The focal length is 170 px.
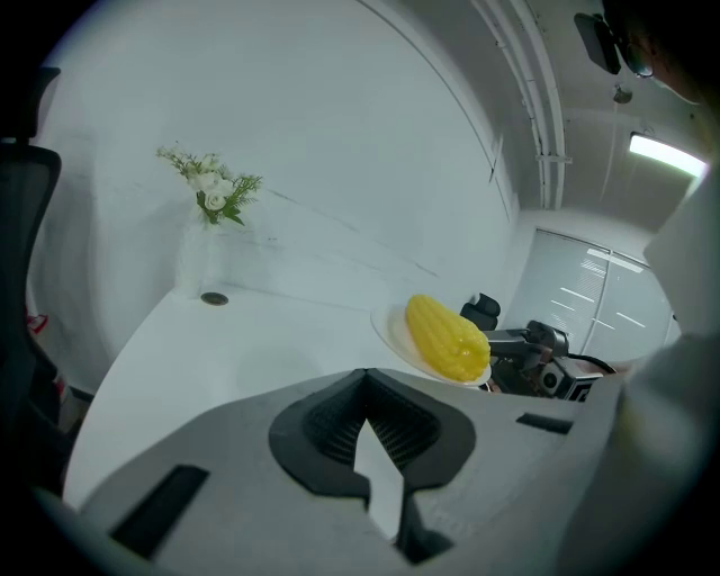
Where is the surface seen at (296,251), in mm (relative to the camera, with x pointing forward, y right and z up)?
(552, -222, 120)

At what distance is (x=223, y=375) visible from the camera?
0.637ft

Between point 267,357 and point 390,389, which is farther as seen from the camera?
point 267,357

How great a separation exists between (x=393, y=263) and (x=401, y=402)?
769 mm

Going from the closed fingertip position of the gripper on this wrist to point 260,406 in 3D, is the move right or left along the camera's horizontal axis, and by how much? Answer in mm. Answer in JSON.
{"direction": "left", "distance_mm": 52}

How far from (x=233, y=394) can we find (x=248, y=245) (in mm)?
433

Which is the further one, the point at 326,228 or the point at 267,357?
the point at 326,228

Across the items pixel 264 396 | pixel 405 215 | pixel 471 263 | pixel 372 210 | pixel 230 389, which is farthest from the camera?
pixel 471 263

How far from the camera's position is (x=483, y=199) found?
112.8cm

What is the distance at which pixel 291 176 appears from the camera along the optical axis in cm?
45.9

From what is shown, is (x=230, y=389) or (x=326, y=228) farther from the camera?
(x=326, y=228)

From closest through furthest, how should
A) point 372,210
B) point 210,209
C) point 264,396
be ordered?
point 264,396 < point 210,209 < point 372,210

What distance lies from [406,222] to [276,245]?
23.03 inches

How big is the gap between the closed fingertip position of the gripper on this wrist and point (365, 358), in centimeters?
31.7

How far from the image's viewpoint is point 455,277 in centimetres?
120.8

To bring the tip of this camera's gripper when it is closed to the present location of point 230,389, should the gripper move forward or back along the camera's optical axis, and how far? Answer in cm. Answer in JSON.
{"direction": "forward", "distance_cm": 6.9}

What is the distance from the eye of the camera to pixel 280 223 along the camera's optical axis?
0.494 meters

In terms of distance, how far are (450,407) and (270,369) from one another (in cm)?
28.8

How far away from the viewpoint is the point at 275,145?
1.294ft

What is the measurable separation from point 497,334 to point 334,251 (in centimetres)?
56.2

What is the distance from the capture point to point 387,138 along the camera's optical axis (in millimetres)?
571

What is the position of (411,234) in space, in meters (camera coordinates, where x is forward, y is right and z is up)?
(0.813, 0.248, 0.262)

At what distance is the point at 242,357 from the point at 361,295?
0.567m

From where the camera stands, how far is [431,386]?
0.080 meters

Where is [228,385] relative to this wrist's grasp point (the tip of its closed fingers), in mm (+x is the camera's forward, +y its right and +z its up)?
(75, -196, -87)

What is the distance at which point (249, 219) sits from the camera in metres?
0.439

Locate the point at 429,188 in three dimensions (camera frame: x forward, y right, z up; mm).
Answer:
(778, 351, 512)
